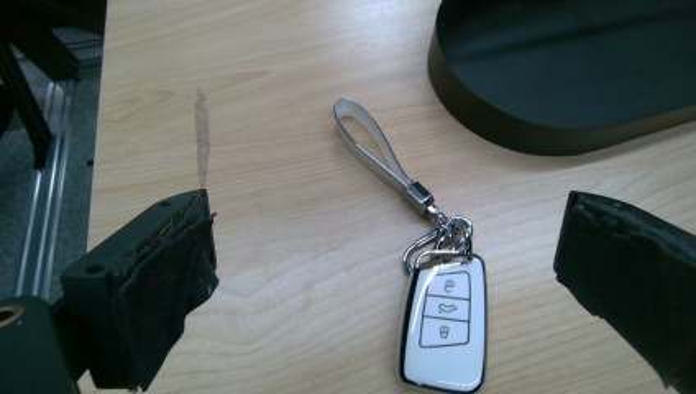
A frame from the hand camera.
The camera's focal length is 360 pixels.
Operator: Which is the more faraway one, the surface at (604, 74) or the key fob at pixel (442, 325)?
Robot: The surface at (604, 74).
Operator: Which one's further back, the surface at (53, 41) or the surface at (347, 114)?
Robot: The surface at (53, 41).
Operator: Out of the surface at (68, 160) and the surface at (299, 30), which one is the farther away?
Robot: The surface at (68, 160).
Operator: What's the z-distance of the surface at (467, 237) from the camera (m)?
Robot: 0.188 meters.
